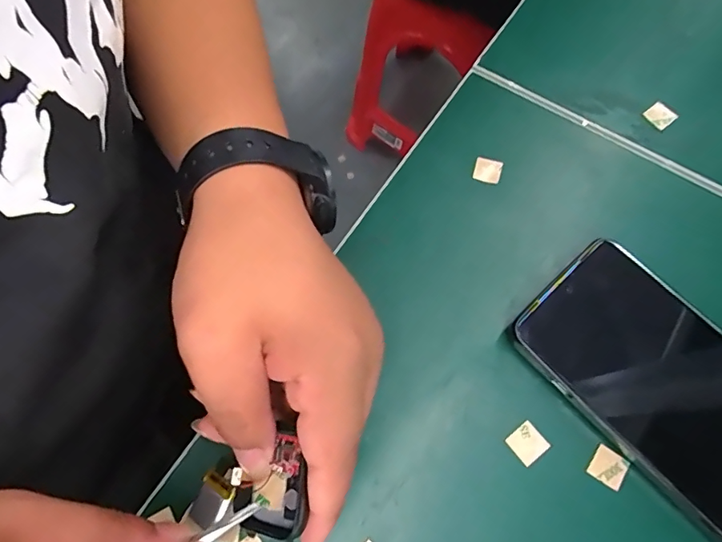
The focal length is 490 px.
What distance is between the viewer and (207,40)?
26.0cm

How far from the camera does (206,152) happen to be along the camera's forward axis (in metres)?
0.208

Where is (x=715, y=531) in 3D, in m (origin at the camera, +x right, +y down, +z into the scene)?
(0.153, 0.112, 0.213)

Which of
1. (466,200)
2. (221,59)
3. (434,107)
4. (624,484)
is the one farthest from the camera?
(434,107)

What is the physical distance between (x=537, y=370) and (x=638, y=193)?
12.2 centimetres

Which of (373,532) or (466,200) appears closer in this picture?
(373,532)

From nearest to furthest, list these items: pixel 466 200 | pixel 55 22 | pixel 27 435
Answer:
pixel 55 22 < pixel 27 435 < pixel 466 200

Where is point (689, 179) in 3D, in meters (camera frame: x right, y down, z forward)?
(0.192, -0.054, 0.287)

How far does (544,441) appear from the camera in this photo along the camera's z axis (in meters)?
0.235

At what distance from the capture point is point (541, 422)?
9.41 inches

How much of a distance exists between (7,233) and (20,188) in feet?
0.057

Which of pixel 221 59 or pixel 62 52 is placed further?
pixel 221 59

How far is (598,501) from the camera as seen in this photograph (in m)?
0.226

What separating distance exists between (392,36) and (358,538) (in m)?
0.815

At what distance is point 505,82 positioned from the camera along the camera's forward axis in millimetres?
310

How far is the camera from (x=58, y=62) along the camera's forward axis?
171 mm

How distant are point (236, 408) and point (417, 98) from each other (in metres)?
1.152

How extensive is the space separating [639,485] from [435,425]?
0.097 meters

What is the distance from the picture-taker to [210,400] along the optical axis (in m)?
0.183

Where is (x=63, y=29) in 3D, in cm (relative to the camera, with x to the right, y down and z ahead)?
(-10.6, -8.6, 17.2)

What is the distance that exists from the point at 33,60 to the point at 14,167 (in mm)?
37

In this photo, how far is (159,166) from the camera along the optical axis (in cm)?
27.4

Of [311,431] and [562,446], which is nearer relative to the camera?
[311,431]
